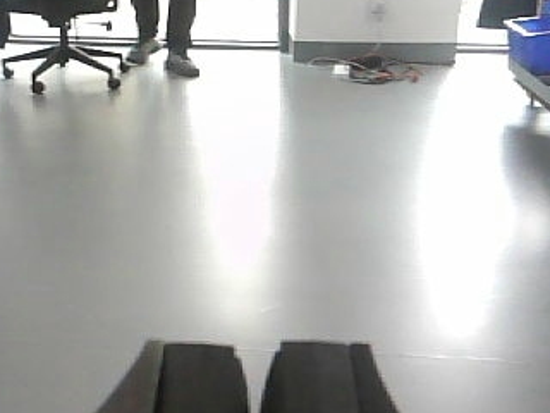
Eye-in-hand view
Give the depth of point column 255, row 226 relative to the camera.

about 251.3 centimeters

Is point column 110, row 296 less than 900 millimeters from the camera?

no

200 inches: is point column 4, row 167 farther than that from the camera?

no

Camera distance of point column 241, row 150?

about 317.8 centimeters

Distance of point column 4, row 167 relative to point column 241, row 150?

about 86.6 centimeters

